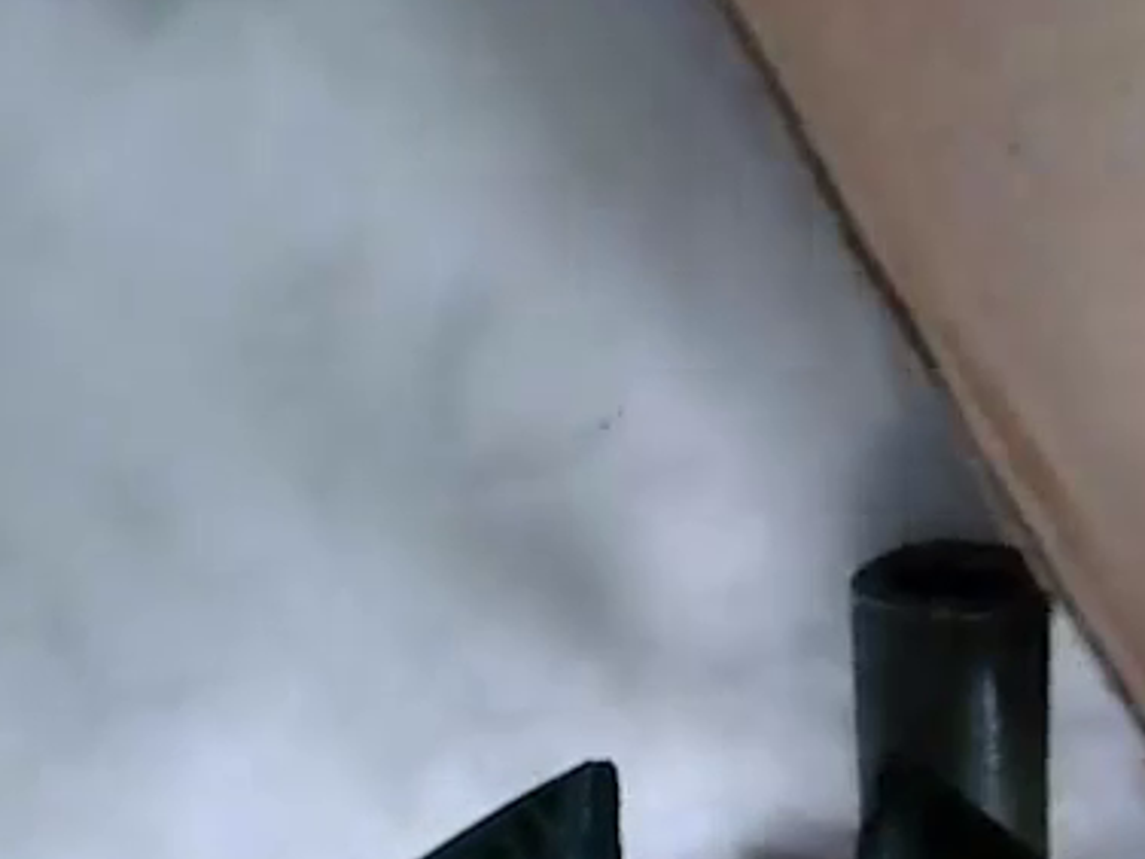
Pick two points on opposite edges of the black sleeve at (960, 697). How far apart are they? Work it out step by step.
Physical size: about 1.7 cm
Edge pixels: (857, 697), (1049, 697)
Size in pixels = 1049 - 857 = 192 px
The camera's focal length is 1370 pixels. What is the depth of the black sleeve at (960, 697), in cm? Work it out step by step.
Distance from the camera = focal length * physical size / size in pixels = 1370 * 1.7 / 192 = 12.1 cm
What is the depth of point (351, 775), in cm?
13.8
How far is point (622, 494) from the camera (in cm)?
13.0
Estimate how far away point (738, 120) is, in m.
0.119
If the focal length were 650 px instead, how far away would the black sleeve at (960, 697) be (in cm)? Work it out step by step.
Distance from the camera = focal length * physical size / size in pixels = 650 * 1.7 / 192 = 5.8 cm
